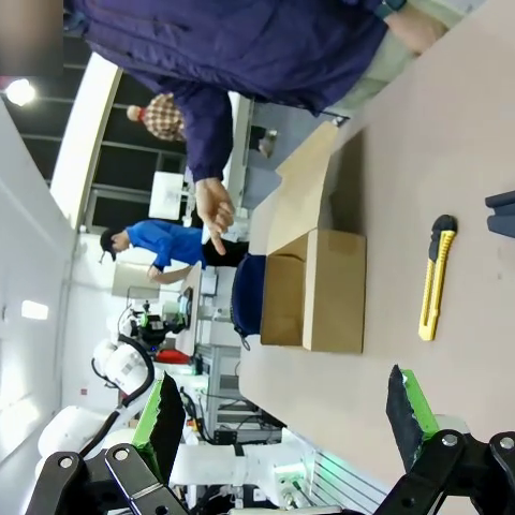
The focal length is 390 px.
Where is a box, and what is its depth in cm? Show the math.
Position in the image: (313, 305)
Edge pixels: (310, 350), (318, 230)
Size in the image = sqrt((318 - 310)**2 + (350 - 230)**2) = 120 px
Real size ~ 17.4 cm
Depth = focal length * real size / size in the image = 390 * 17.4 / 120 = 56.5 cm
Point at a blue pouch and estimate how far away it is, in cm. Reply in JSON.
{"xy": [249, 279], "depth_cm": 98.7}
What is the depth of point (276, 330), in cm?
76.5
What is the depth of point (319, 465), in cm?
89.8
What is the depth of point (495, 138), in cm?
35.8
